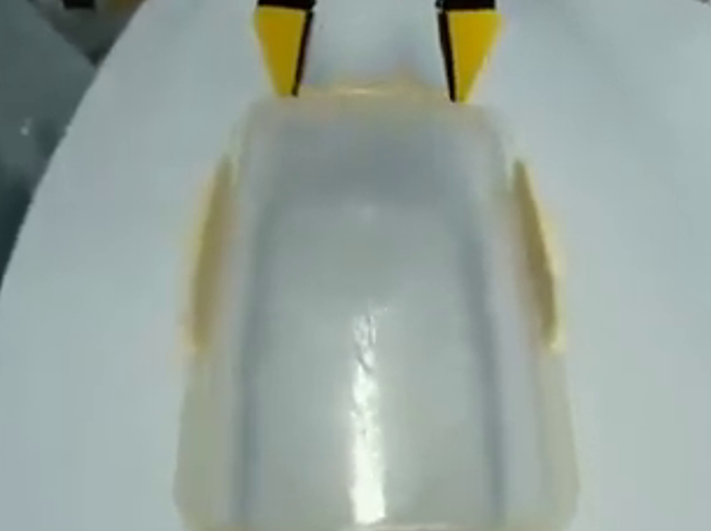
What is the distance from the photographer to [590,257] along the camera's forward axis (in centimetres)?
24.9

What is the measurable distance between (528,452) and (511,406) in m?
0.02

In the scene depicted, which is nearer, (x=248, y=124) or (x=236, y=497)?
(x=236, y=497)

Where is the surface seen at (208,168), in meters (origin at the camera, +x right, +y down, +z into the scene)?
(-0.087, -0.060, 0.284)

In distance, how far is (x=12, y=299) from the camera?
239 millimetres

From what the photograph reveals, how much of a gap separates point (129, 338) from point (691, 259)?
1.045 feet

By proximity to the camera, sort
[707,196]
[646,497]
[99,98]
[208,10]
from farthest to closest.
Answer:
[208,10] > [99,98] > [707,196] > [646,497]

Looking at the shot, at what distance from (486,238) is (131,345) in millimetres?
184

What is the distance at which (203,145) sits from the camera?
29.6 cm

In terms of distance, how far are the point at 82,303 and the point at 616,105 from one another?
38.4 cm

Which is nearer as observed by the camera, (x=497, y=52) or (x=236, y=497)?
(x=236, y=497)

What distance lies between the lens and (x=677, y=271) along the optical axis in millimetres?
247

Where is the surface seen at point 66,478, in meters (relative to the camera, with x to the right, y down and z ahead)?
(-0.137, 0.091, 0.186)

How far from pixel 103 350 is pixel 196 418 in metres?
0.06

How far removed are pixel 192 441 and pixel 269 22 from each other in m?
0.18

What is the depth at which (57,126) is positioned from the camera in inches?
12.91

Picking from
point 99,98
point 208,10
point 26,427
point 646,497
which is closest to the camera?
point 646,497

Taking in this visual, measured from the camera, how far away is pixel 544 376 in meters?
0.21

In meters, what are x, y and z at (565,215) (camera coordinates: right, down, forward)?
(0.118, -0.032, 0.265)

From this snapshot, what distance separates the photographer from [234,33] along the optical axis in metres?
0.37

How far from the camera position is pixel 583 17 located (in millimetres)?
420

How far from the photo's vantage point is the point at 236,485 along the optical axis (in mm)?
180

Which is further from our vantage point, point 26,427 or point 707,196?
point 707,196
